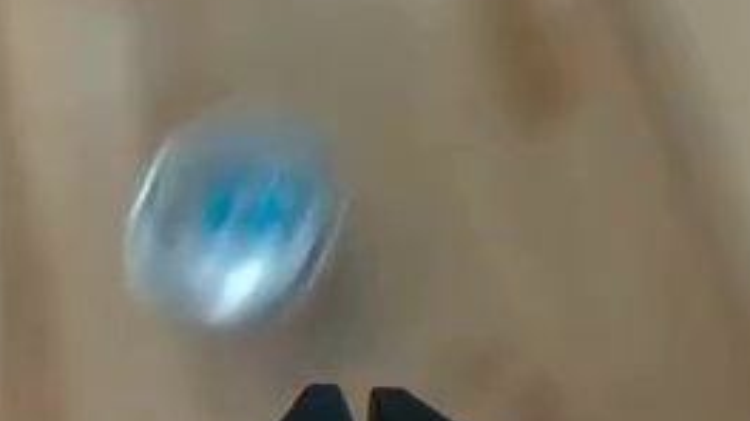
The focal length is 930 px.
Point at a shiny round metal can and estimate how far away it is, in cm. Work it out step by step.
Pixel: (240, 203)
Edges: (140, 185), (331, 249)
Span in pixels = √((331 - 140)² + (249 - 185)²) = 201 px
Actual span ≈ 4.9 cm
Distance = focal length × actual span / span in pixels = 930 × 4.9 / 201 = 22.7 cm
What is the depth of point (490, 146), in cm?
35.9
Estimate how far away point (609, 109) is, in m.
0.357
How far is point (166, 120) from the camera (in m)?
0.378
